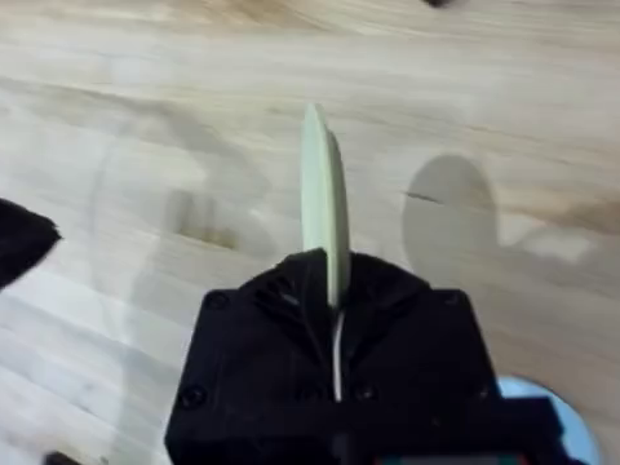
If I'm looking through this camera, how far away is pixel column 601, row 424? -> ~33.7 centimetres
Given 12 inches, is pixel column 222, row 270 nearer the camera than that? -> no
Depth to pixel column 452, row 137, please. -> ~39.1 centimetres
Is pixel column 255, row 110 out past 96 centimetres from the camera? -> no
